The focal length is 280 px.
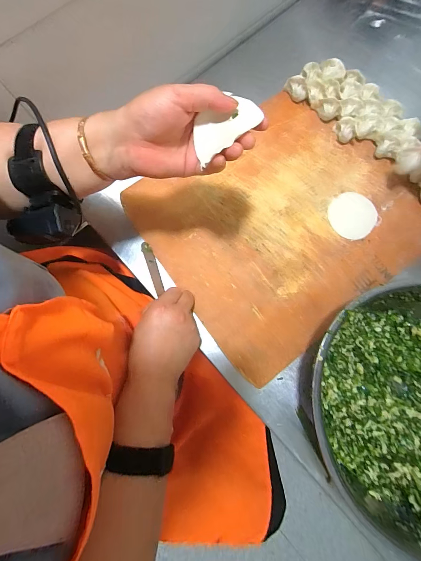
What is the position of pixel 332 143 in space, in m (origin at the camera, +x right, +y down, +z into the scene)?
(0.210, -0.240, 0.456)

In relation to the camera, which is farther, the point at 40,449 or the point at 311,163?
the point at 311,163

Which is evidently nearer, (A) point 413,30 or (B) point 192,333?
(B) point 192,333

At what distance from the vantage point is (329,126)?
458mm

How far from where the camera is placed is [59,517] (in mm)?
188

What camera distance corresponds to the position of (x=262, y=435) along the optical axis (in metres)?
0.625

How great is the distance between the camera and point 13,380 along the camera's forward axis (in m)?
0.181

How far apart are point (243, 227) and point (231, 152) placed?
0.705 feet

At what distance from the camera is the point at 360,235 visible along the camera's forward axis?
1.445ft

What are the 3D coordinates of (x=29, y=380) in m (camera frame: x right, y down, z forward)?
(-0.111, 0.058, 0.186)

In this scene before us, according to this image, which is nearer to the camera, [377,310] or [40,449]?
[40,449]

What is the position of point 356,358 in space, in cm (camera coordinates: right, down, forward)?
(20.0, 9.9, 41.0)

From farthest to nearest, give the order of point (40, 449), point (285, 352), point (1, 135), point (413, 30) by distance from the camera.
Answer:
1. point (413, 30)
2. point (285, 352)
3. point (1, 135)
4. point (40, 449)

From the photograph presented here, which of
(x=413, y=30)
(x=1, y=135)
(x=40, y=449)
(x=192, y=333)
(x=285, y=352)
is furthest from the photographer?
(x=413, y=30)

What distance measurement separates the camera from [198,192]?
448mm

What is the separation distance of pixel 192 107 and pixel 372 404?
1.302ft

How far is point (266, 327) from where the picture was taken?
16.73 inches

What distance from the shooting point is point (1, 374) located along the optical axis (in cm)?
17.7

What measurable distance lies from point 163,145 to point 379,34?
1.899ft

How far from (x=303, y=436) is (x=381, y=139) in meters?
0.466

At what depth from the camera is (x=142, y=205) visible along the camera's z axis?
1.454 ft

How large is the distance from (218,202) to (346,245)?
8.34 inches

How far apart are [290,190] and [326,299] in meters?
0.181
